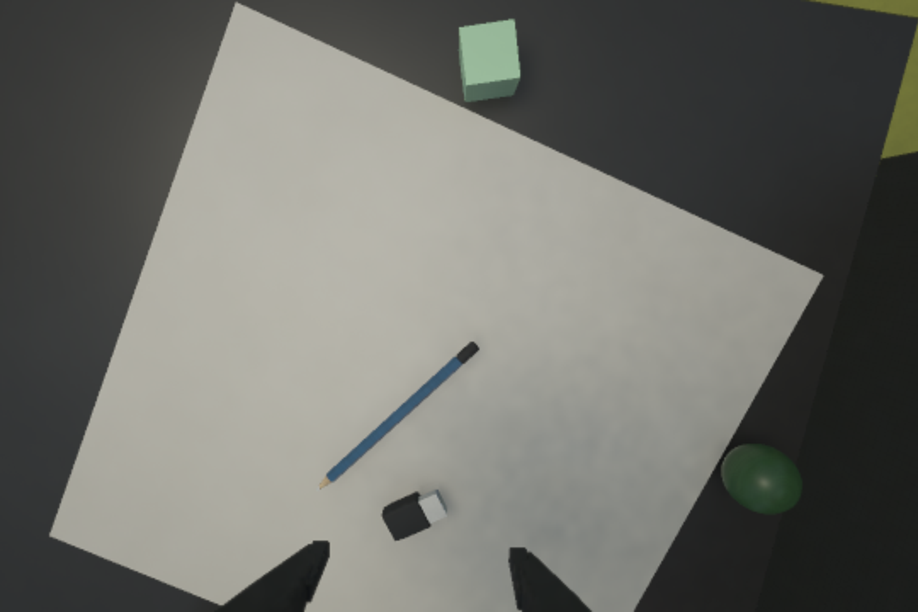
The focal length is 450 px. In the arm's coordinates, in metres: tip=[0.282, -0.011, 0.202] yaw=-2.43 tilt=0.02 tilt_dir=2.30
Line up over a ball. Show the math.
Ball: pixel (762, 478)
Where the gripper would land: (432, 431)
Offset right in the picture ≈ 0.189 m
Offset up in the picture ≈ -0.007 m
Picture right, in the arm's axes = (cos(yaw), sin(yaw)) = (cos(-2.43), sin(-2.43)) = (-0.757, -0.653)
Picture up, in the arm's axes = (-sin(yaw), cos(yaw)) = (0.653, -0.757)
Move = offset right * picture right + offset up * picture up = 0.189 * (-0.757, -0.653) + (-0.007) * (0.653, -0.757) = (-0.148, -0.118) m
Goal = tip + move = (0.282, -0.011) + (-0.148, -0.118) = (0.134, -0.129) m
Length of the move = sqrt((-0.148)^2 + (-0.118)^2) = 0.189 m
Lined up before the move (within 0.02 m)? 0.189 >= 0.02, so no
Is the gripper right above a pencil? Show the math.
Pencil: pixel (400, 413)
Where the gripper would land: (432, 431)
Offset right in the picture ≈ -0.019 m
Offset up in the picture ≈ 0.014 m
Picture right, in the arm's axes = (cos(yaw), sin(yaw)) = (cos(-2.43), sin(-2.43)) = (-0.757, -0.653)
Picture up, in the arm's axes = (-sin(yaw), cos(yaw)) = (0.653, -0.757)
Move = offset right * picture right + offset up * picture up = -0.019 * (-0.757, -0.653) + 0.014 * (0.653, -0.757) = (0.024, 0.002) m
Goal = tip + move = (0.282, -0.011) + (0.024, 0.002) = (0.306, -0.009) m
Length of the move = sqrt(0.024^2 + 0.002^2) = 0.024 m
Lined up (within 0.02 m)? 0.024 >= 0.02, so no
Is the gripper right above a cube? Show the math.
Cube: pixel (488, 60)
Where the gripper would land: (432, 431)
Offset right in the picture ≈ 0.027 m
Offset up in the picture ≈ 0.215 m
Picture right, in the arm's axes = (cos(yaw), sin(yaw)) = (cos(-2.43), sin(-2.43)) = (-0.757, -0.653)
Picture up, in the arm's axes = (-sin(yaw), cos(yaw)) = (0.653, -0.757)
Move = offset right * picture right + offset up * picture up = 0.027 * (-0.757, -0.653) + 0.215 * (0.653, -0.757) = (0.120, -0.180) m
Goal = tip + move = (0.282, -0.011) + (0.120, -0.180) = (0.402, -0.191) m
Length of the move = sqrt(0.120^2 + (-0.180)^2) = 0.216 m
Lined up (within 0.02 m)? 0.216 >= 0.02, so no
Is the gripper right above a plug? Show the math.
Plug: pixel (413, 514)
Where the gripper would land: (432, 431)
Offset right in the picture ≈ -0.010 m
Offset up in the picture ≈ -0.050 m
Picture right, in the arm's axes = (cos(yaw), sin(yaw)) = (cos(-2.43), sin(-2.43)) = (-0.757, -0.653)
Picture up, in the arm's axes = (-sin(yaw), cos(yaw)) = (0.653, -0.757)
Move = offset right * picture right + offset up * picture up = -0.010 * (-0.757, -0.653) + (-0.050) * (0.653, -0.757) = (-0.025, 0.044) m
Goal = tip + move = (0.282, -0.011) + (-0.025, 0.044) = (0.257, 0.033) m
Length of the move = sqrt((-0.025)^2 + 0.044^2) = 0.051 m
Lined up (within 0.02 m)? 0.051 >= 0.02, so no
